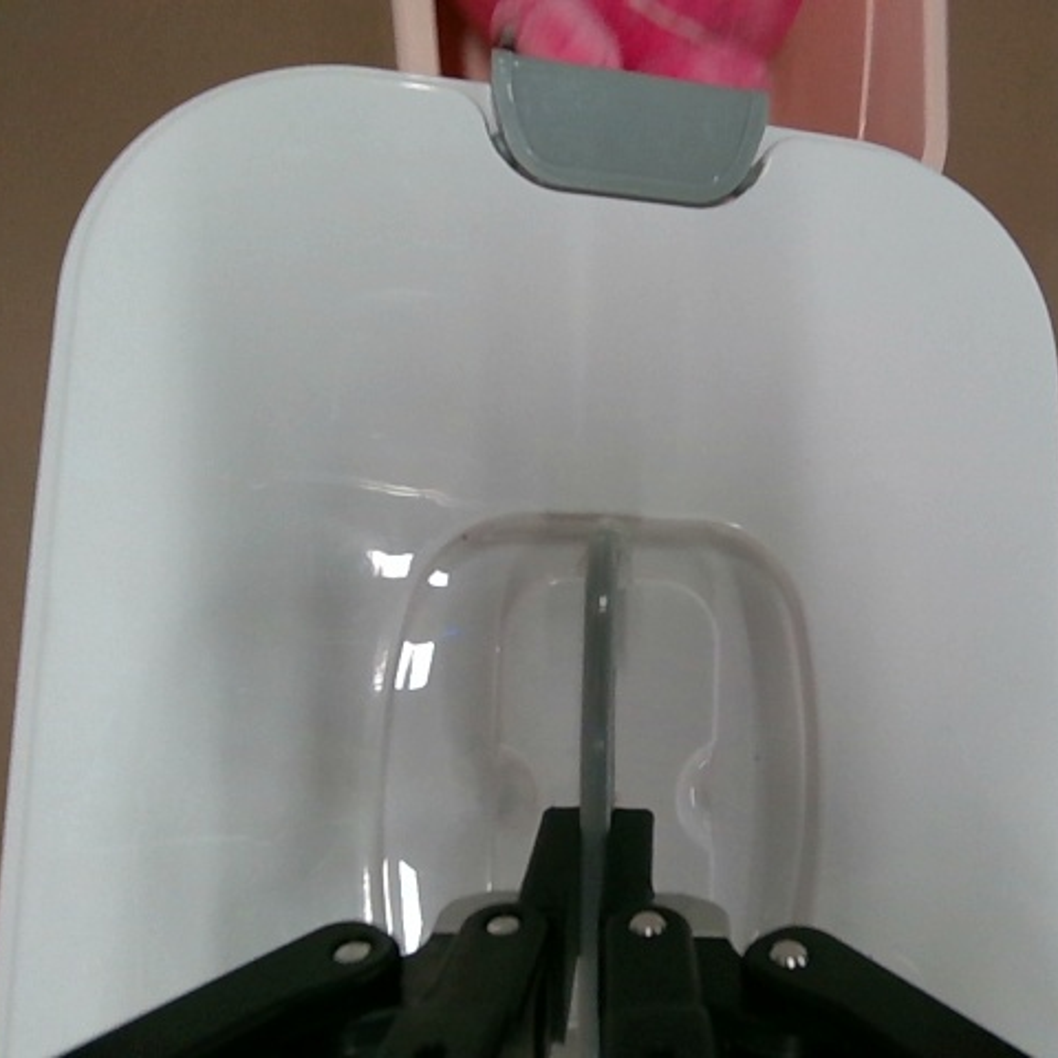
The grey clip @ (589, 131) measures twenty-five millimetres across.
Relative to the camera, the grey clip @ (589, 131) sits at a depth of one hundred eighty millimetres.
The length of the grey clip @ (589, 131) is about fifty-six millimetres.
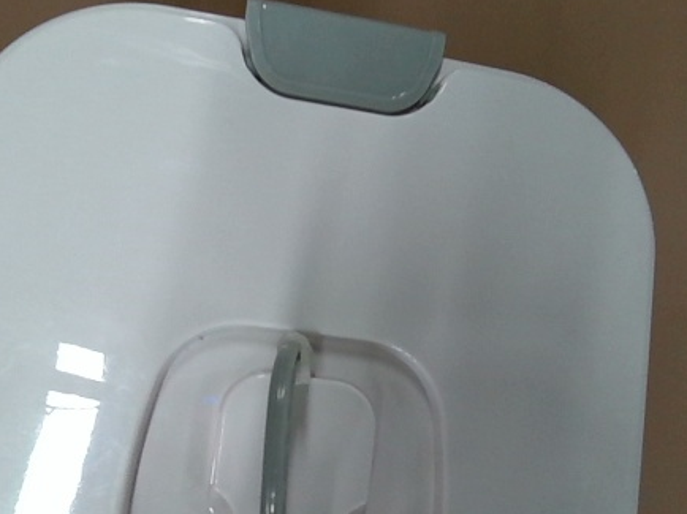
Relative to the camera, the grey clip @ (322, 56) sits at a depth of one hundred ninety-two millimetres.
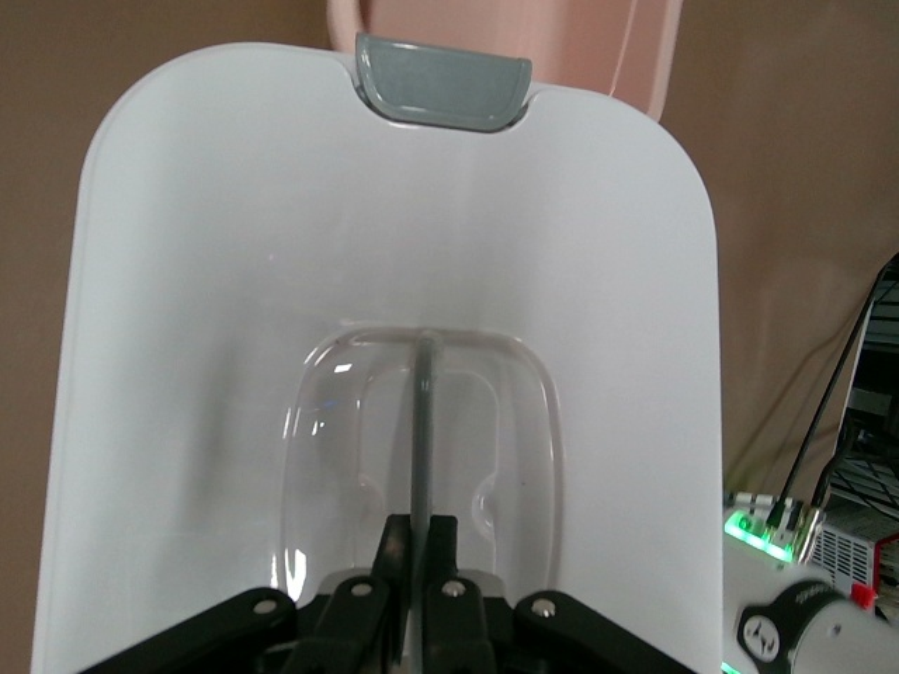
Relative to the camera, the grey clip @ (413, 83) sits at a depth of one hundred seventy-six millimetres.
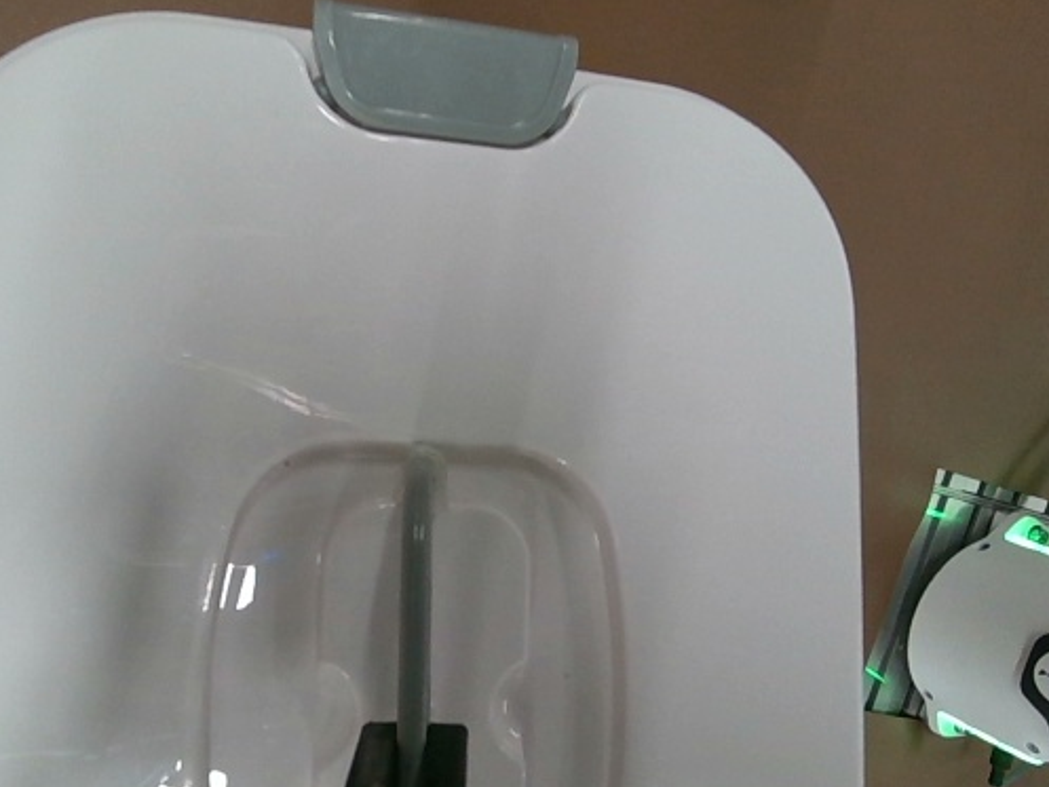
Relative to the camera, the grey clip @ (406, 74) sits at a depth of one hundred seventy-five millimetres.
